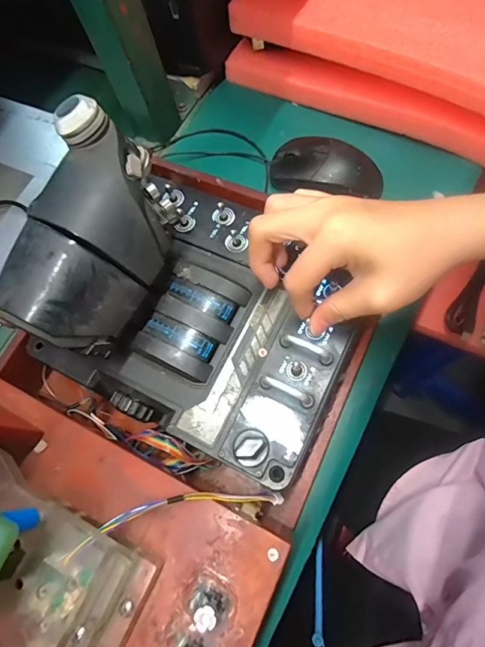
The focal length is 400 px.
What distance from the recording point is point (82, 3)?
1.043 ft

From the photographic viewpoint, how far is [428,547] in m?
0.388

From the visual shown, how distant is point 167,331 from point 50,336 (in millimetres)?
79

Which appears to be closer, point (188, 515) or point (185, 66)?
point (188, 515)

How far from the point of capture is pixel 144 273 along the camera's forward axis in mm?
273

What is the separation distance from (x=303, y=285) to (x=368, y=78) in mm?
272

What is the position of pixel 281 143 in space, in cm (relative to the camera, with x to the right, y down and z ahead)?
(4.3, -19.6, 42.6)

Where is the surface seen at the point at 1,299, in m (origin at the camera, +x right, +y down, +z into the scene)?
(-0.148, -0.015, 0.245)

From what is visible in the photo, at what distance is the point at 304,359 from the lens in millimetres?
279

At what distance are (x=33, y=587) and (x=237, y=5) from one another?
493 millimetres

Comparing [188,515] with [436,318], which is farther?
[436,318]

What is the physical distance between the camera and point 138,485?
10.05 inches

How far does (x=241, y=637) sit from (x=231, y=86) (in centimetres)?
51.4

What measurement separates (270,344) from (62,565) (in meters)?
0.177

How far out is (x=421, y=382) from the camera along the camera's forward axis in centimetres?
92.3

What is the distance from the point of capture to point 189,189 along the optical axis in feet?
1.113

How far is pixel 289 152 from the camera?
0.394 meters

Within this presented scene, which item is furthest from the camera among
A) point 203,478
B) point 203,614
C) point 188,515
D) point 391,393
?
point 391,393

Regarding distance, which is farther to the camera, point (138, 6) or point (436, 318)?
point (436, 318)

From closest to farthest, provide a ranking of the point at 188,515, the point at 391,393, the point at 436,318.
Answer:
the point at 188,515 → the point at 436,318 → the point at 391,393

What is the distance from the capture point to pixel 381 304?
0.229 metres

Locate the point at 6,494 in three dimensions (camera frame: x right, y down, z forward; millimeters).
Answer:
(-132, 95, 225)

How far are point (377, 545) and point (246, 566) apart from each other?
0.263 m
